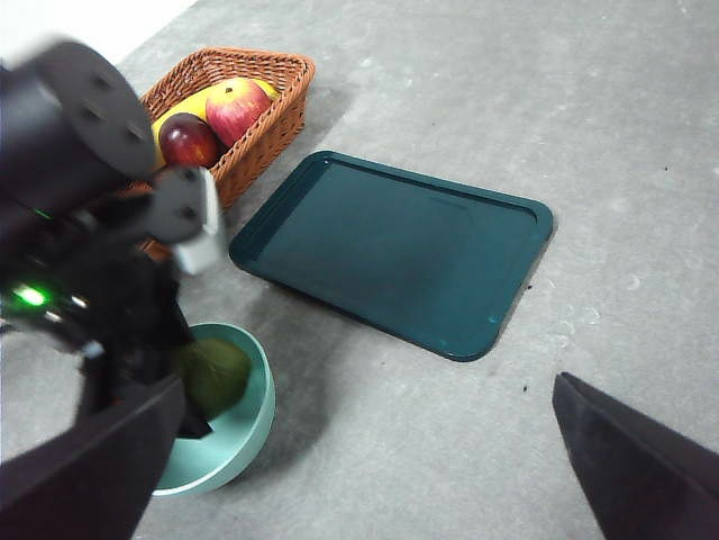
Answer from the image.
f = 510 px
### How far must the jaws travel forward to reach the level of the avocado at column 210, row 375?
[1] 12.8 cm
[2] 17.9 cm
[2] 17.9 cm

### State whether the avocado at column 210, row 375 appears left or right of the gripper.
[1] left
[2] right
[1] left

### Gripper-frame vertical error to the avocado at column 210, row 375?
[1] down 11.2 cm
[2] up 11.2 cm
[1] down 11.2 cm

